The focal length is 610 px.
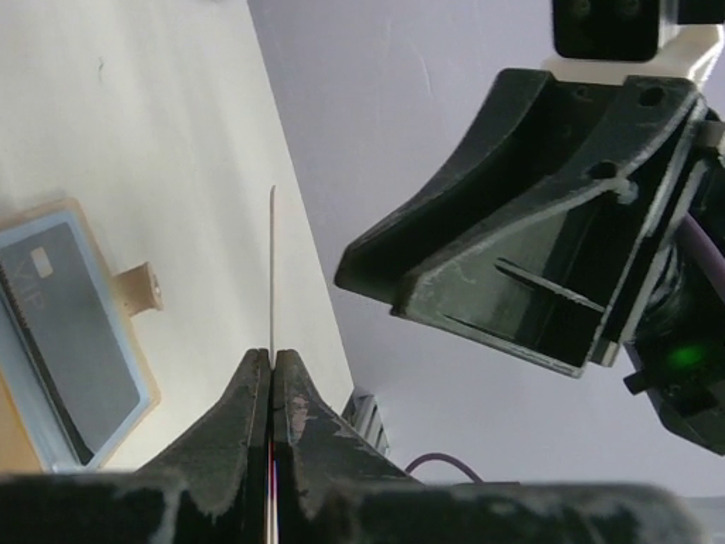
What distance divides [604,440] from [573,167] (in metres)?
0.631

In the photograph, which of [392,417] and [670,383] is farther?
[392,417]

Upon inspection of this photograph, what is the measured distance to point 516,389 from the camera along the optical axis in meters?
0.761

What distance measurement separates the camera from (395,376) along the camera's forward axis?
2.571ft

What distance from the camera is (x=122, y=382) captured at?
0.830ft

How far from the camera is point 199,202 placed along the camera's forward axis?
1.307ft

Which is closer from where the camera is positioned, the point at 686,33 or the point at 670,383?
the point at 686,33

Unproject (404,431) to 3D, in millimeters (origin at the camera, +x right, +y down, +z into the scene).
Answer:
(52, 206, 795)

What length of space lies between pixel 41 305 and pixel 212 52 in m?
0.348

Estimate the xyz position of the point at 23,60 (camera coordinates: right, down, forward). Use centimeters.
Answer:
(-14.8, -9.3, 25.0)

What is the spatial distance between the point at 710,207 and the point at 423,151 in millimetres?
473

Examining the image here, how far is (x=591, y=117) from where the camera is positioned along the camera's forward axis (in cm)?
23.2

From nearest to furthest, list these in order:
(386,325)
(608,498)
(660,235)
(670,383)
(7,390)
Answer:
(608,498), (7,390), (660,235), (670,383), (386,325)

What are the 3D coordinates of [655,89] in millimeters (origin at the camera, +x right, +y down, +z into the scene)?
(93, -59, 211)

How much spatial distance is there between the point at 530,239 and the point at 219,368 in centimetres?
23.2

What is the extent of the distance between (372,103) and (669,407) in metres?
0.503

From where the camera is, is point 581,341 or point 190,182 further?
point 190,182

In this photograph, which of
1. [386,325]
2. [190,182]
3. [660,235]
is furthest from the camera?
[386,325]

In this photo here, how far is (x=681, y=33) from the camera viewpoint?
0.779ft

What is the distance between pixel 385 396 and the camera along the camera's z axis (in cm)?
79.1

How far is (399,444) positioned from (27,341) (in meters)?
0.651

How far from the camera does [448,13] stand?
2.285 feet

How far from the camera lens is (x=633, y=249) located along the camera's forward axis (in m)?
0.209
